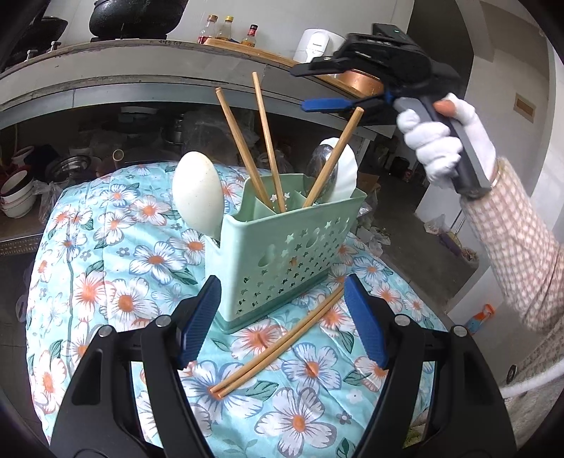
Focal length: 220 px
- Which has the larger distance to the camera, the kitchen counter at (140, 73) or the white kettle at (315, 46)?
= white kettle
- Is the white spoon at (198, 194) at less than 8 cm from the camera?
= No
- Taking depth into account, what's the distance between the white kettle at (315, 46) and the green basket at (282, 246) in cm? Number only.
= 87.0
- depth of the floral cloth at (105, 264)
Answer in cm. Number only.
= 19.1
